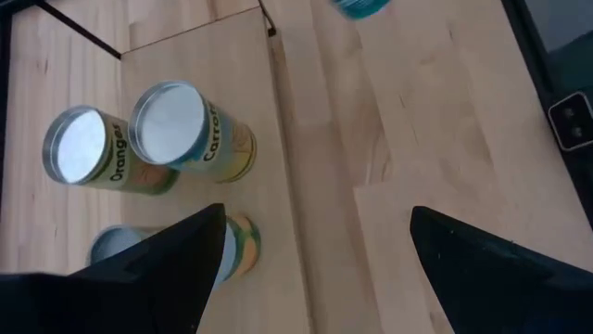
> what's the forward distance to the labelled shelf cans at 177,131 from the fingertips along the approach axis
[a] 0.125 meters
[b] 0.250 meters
a
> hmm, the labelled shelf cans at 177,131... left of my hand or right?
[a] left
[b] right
a
